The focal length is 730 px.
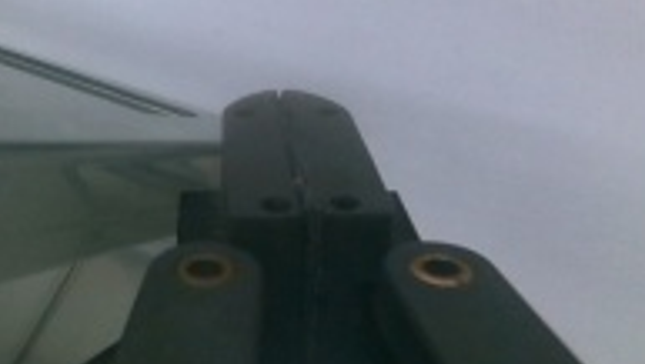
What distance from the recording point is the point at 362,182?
0.088 meters

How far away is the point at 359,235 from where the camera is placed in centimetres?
8.1

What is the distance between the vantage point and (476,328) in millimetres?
66

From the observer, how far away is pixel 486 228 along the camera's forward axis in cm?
17.0

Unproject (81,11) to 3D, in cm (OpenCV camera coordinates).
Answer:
(-7.3, -5.2, 20.9)

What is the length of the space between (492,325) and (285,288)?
0.024 m

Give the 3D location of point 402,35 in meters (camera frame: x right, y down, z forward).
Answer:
(0.021, -0.040, 0.197)

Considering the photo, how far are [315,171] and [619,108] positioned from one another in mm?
118

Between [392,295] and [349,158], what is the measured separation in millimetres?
27

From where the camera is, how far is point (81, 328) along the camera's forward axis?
0.162m

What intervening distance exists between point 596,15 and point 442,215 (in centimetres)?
7.2

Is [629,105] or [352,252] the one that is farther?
[629,105]

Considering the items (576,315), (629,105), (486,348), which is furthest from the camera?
(629,105)

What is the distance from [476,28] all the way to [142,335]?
0.156 meters

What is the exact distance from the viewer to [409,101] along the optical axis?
187 millimetres

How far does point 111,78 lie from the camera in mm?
195

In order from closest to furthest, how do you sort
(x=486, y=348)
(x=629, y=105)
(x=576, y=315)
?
(x=486, y=348) → (x=576, y=315) → (x=629, y=105)

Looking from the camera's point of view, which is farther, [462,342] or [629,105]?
[629,105]

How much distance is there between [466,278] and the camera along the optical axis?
7.3 cm

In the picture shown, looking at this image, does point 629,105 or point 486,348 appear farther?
point 629,105

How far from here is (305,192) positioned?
8.5 centimetres

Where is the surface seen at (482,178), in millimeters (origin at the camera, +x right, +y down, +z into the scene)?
(36, -1, 176)
